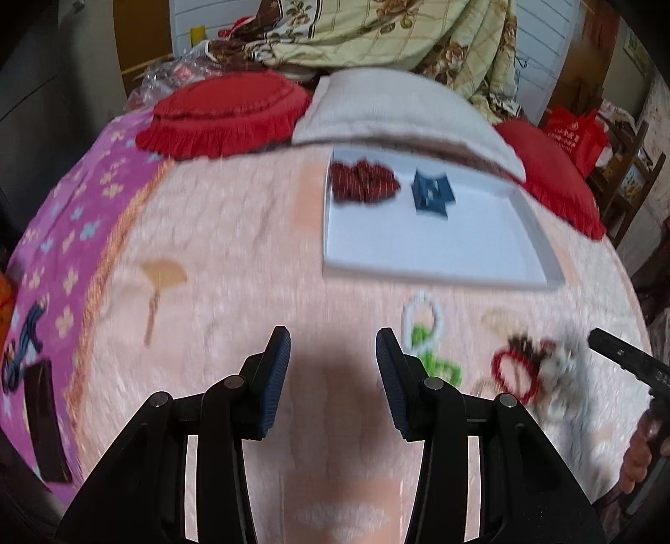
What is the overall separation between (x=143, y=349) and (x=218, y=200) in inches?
8.03

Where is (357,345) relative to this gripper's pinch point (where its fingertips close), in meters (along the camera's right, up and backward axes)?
(0.023, -0.027, -0.089)

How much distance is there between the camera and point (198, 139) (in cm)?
33.2

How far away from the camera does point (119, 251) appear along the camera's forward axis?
9.81 inches

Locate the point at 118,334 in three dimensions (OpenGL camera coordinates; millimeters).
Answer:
(-221, -63, -194)

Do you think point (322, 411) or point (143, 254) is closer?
point (322, 411)

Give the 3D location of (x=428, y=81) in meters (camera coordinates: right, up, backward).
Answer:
(0.195, 0.386, -0.384)

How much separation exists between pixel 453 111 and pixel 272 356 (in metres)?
0.463

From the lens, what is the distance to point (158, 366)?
7.32 inches

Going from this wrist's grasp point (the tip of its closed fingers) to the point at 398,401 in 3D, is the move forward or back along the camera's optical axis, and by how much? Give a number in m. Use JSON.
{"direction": "back", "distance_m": 0.055}

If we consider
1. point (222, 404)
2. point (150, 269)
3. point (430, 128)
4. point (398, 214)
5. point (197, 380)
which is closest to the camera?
point (222, 404)

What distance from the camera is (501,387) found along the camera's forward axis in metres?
0.201

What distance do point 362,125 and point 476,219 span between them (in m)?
0.227

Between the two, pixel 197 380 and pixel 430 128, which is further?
pixel 430 128

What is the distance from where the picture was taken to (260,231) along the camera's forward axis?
28.0 centimetres

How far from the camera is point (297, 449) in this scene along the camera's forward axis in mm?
166

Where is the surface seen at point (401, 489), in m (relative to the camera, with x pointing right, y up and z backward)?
(0.057, -0.176, -0.150)

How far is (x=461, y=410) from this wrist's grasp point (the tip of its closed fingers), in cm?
8.0

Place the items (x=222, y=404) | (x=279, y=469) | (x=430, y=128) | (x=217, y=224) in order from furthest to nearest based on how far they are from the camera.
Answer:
(x=430, y=128) → (x=217, y=224) → (x=279, y=469) → (x=222, y=404)

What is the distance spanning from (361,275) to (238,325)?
124 mm

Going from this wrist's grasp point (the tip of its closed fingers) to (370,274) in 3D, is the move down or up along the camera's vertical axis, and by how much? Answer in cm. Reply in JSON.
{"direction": "up", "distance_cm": 3.4}

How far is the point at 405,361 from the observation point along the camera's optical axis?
3.47 inches

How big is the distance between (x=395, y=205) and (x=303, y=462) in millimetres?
305

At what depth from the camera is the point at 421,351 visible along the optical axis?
0.218m

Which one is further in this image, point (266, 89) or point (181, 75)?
point (181, 75)

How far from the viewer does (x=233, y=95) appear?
13.55 inches

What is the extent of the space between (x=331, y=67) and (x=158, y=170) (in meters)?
0.580
